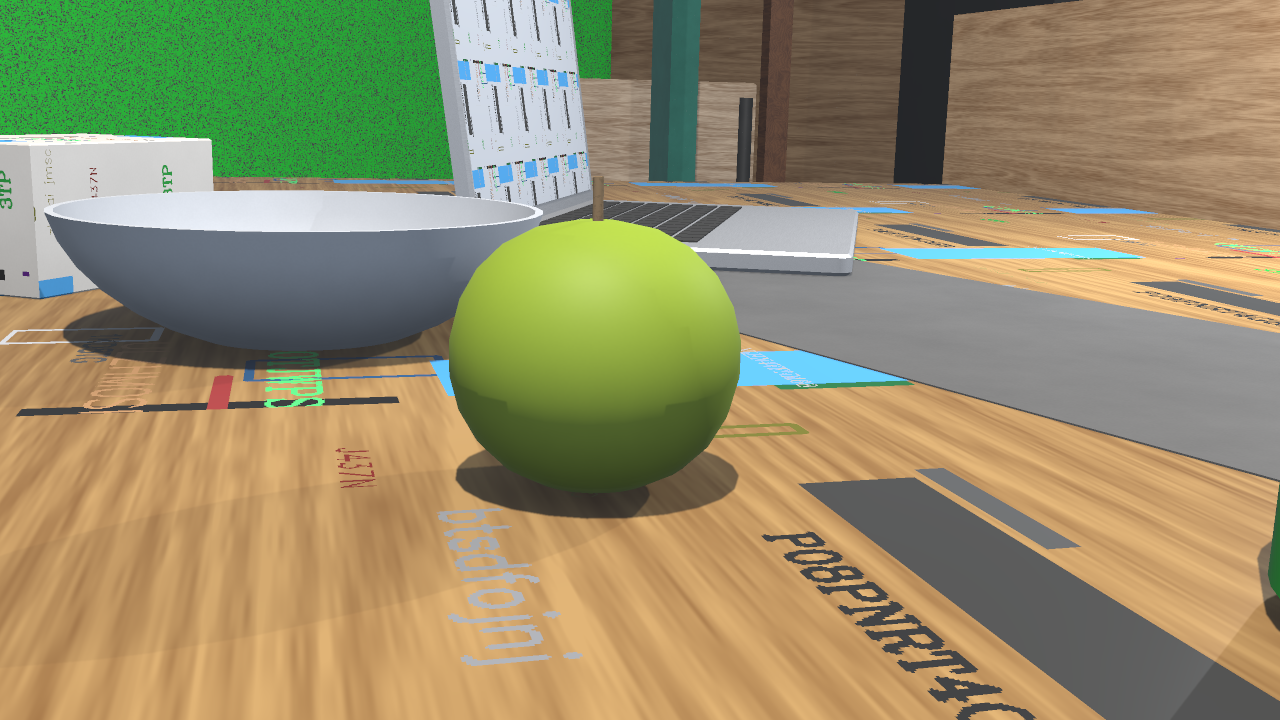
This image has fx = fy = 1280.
Question: Where along the depth axis is the surface at (145, 76), counting from the camera? Reply in plain English.
Answer: Seen from the camera, the surface at (145, 76) lies at a depth of 267.1 centimeters.

Question: How much distance lies between the surface at (553, 435) and the laptop near (545, 147), point to point? Reply in plain English.
Answer: Between the surface at (553, 435) and the laptop near (545, 147), the distance is 64.2 centimeters.

Question: what depth is the bowl near (287, 268) at
Reply in plain English.
Answer: From the look of it, the bowl near (287, 268) is 40.8 centimeters from the camera.

Question: Work out how far the surface at (251, 214) is from the bowl near (287, 268). Reply in plain English.
Answer: Between the surface at (251, 214) and the bowl near (287, 268), the distance is 16.7 centimeters.

Question: What's the distance from my viewpoint to the laptop near (545, 147)? Reply in plain English.
Answer: The laptop near (545, 147) is at a depth of 89.3 centimeters.

Question: Which of these two is further from the camera: the surface at (882, 252), the surface at (11, 87)? Reply in plain English.
Answer: Of the pair the surface at (882, 252) and the surface at (11, 87), the one farther out is the surface at (11, 87).

Question: Am I right that the surface at (553, 435) is closer to the camera than the surface at (430, 55), or not? Write 1 for yes and 0 for no.
Answer: 1

